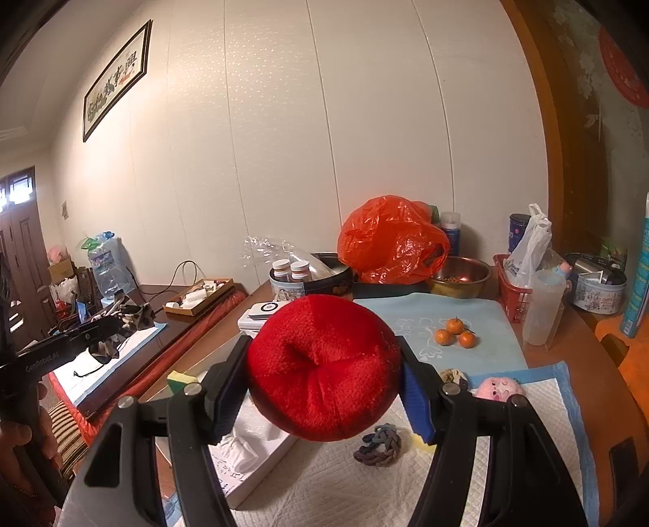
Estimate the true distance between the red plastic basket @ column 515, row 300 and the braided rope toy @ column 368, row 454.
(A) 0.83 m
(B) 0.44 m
(B)
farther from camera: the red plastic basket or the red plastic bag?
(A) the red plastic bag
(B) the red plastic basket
(A)
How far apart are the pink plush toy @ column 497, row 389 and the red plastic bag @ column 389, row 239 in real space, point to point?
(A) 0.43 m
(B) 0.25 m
(A)
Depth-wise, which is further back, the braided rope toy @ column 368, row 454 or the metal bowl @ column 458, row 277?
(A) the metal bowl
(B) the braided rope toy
(A)
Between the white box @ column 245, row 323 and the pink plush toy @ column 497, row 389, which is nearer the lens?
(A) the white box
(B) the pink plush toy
(B)
